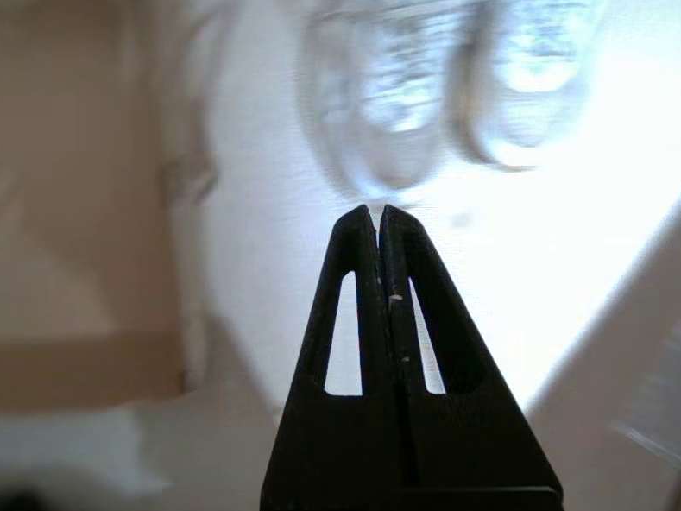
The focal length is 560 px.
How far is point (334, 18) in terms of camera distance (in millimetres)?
464

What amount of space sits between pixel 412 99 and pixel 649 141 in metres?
0.233

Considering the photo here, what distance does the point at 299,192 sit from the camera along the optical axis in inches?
19.50

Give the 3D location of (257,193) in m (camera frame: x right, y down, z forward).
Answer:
(-0.074, -0.055, 0.492)

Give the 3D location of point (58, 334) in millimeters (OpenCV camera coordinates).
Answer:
(-256, 71, 499)

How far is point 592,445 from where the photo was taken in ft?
1.937

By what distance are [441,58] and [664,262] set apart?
304 millimetres

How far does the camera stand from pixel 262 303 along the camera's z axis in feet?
1.692

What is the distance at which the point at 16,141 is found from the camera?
456mm

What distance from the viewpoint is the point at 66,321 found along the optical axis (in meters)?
0.497

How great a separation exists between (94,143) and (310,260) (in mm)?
211

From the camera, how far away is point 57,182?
468 millimetres

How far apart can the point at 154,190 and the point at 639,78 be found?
1.473 feet

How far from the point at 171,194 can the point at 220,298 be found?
10.3 centimetres

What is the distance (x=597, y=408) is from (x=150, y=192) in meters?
0.493

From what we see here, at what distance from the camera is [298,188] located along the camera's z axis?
49.5 cm

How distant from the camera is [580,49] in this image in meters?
0.495

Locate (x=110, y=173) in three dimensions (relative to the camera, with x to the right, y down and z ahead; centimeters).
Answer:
(-19.8, -7.1, 47.1)
